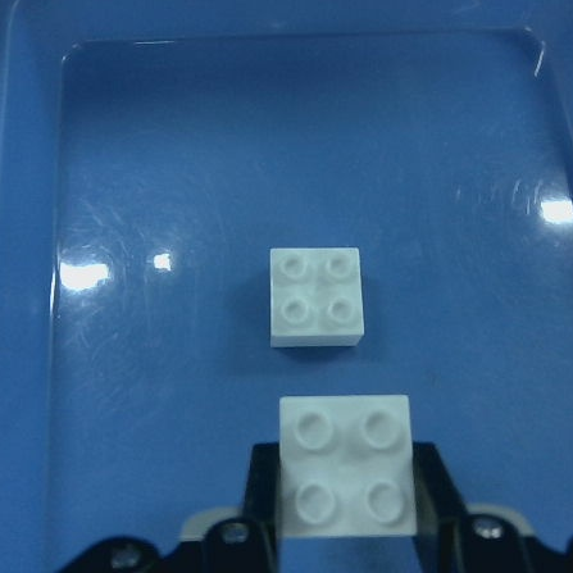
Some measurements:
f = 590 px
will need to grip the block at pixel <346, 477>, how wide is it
3.1 centimeters
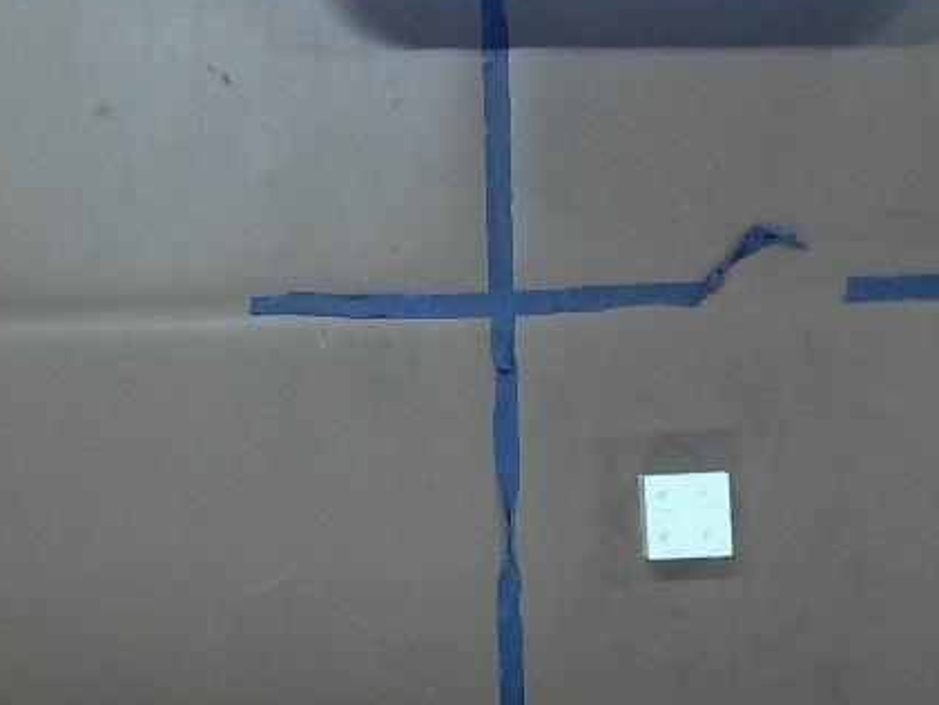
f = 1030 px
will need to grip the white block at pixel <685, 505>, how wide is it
3.4 centimeters
